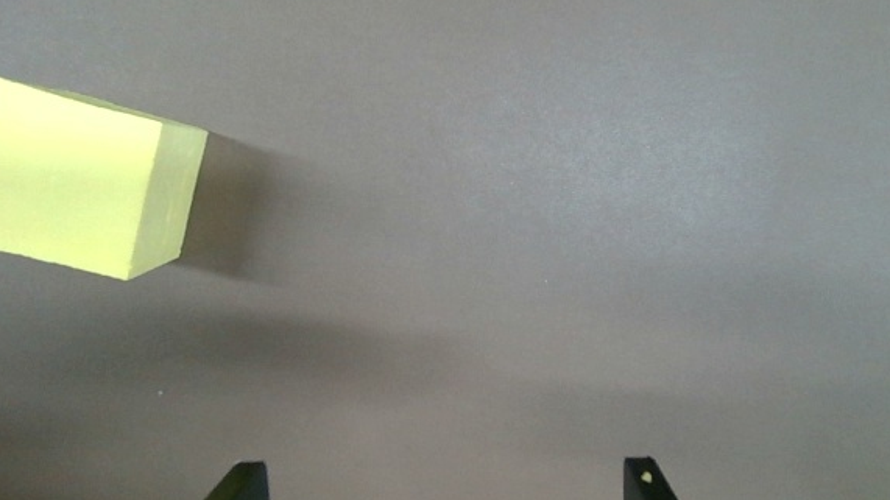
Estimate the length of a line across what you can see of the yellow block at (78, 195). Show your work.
Physical size: about 6.4 cm
Edge pixels: (63, 264), (100, 101)
Size in the image = sqrt((100 - 63)^2 + (264 - 101)^2) = 167 px
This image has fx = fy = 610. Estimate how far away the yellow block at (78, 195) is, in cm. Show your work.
Distance = focal length * physical size / size in the image = 610 * 6.4 / 167 = 23.4 cm
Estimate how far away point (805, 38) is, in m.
0.33
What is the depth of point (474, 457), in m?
0.33
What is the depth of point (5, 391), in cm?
28.5
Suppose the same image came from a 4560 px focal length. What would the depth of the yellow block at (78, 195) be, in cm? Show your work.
Distance = focal length * physical size / size in the image = 4560 * 6.4 / 167 = 174.8 cm
